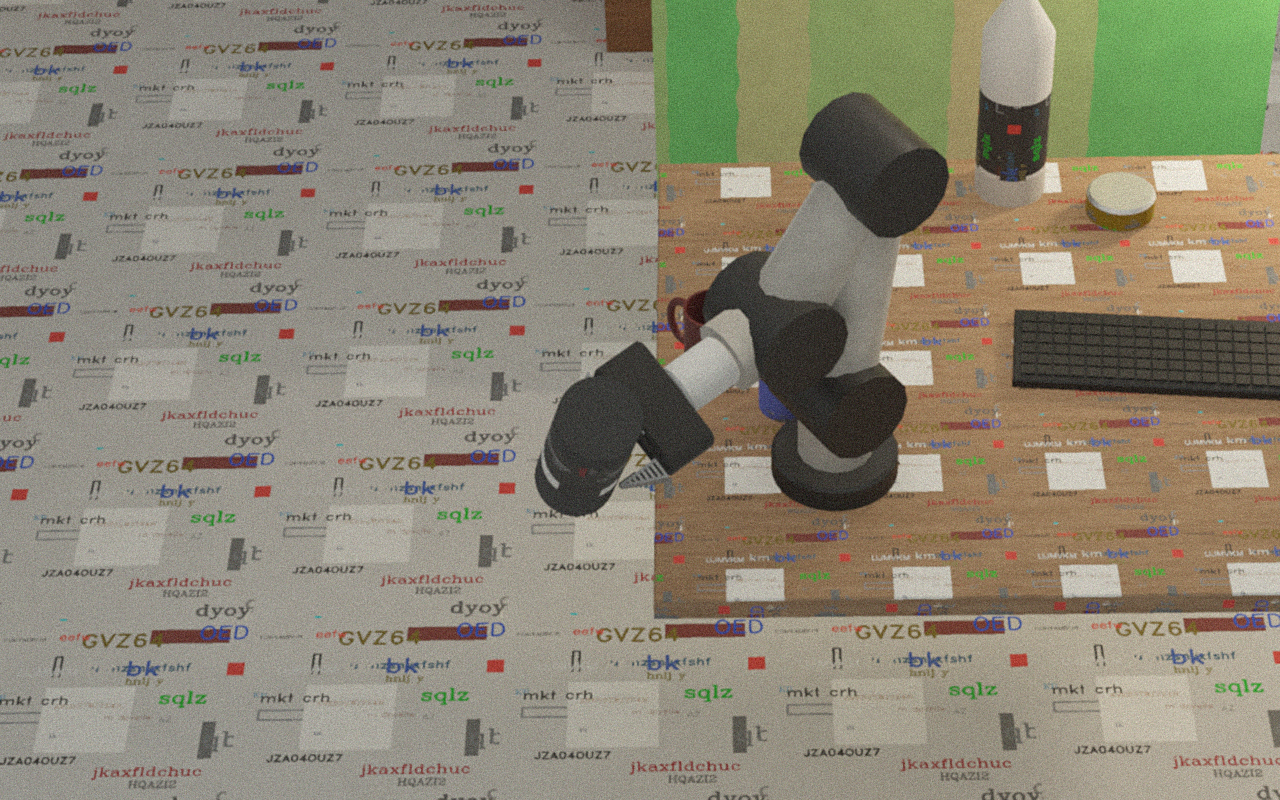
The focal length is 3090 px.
Q1. distance camera the can near (1120, 202)
1: 8 ft
2: 12 ft
A1. 2

Q2. What's the distance to the keyboard near (1146, 354) from the camera position?
1: 8 ft
2: 12 ft
A2. 2

Q3. Could you work out the distance between the bottle near (588, 445) and point (1268, 133)?
1: 7 ft
2: 2 ft
3: 15 ft
4: 4 ft
A3. 1

Q4. So how far away from us is point (698, 393) in this picture?
1: 3 ft
2: 20 ft
3: 11 ft
4: 6 ft
A4. 3

Q5. what depth is the bottle near (588, 445) at
1: 30 ft
2: 6 ft
3: 10 ft
4: 17 ft
A5. 3

Q6. Is the distance from the camera to point (448, 630) smaller than the distance from the camera to point (841, 352)?
1: No
2: Yes
A6. 1

